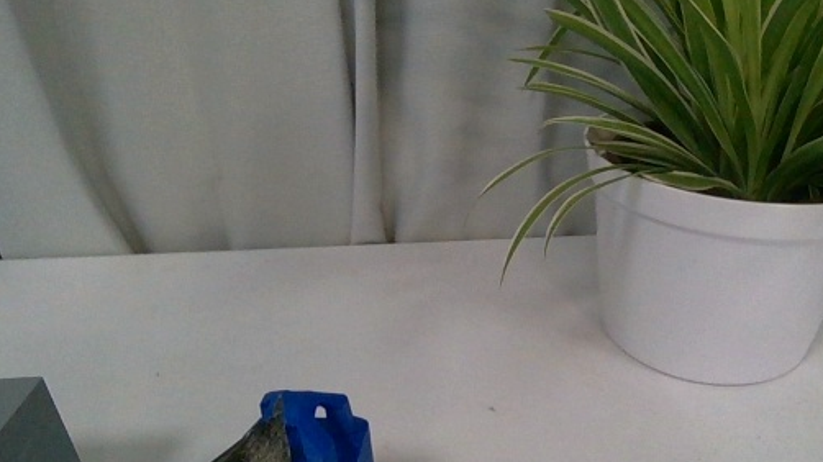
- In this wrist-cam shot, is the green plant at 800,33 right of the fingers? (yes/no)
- Yes
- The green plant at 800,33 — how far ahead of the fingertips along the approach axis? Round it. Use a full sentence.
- Depth-wise, along the approach, the green plant at 800,33 lies in front of the fingers by 26 cm.
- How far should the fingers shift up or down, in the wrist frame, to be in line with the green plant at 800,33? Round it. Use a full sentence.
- The vertical component of the green plant at 800,33's offset from the gripper axis, in the wrist image, is 2 cm up.
